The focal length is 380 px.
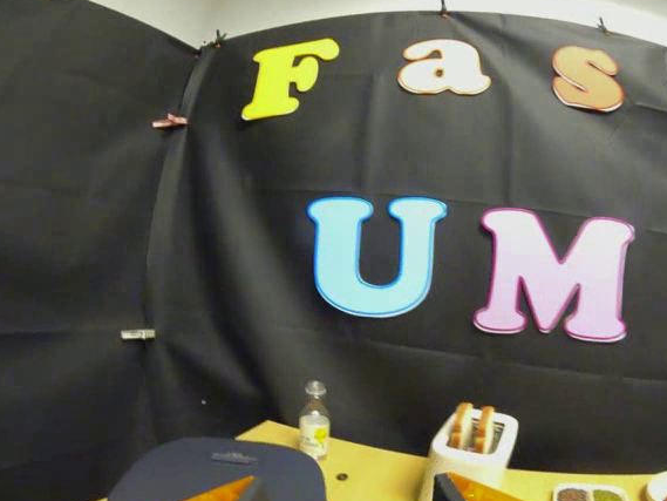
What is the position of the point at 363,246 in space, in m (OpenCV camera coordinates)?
(0.069, -0.010, 0.854)

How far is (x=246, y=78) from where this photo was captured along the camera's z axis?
1107 mm

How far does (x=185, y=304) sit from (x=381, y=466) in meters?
0.71

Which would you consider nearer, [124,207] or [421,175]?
[421,175]

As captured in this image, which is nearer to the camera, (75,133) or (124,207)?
(75,133)

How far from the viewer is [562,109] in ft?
2.36

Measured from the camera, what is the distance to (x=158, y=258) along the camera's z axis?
40.54 inches

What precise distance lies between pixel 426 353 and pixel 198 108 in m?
1.12

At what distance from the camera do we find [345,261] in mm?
865

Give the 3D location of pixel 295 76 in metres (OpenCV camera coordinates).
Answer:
(-0.118, -0.607, 1.029)

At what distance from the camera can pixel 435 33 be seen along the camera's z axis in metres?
0.89

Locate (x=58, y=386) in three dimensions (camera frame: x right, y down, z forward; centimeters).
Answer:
(-69.9, 34.2, 68.8)

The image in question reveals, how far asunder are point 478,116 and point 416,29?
0.41 m

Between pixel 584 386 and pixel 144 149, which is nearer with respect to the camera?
pixel 584 386

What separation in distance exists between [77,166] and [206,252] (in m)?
0.48

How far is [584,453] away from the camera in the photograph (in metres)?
0.56

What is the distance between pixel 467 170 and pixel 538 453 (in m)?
0.73

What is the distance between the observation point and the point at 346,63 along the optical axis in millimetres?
974

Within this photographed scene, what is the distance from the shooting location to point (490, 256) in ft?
2.45

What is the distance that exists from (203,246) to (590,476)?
45.65 inches

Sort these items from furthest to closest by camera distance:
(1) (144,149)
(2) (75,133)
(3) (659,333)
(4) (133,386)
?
(1) (144,149) → (4) (133,386) → (2) (75,133) → (3) (659,333)

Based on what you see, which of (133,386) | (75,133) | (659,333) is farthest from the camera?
(133,386)

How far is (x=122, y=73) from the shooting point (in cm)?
91.6
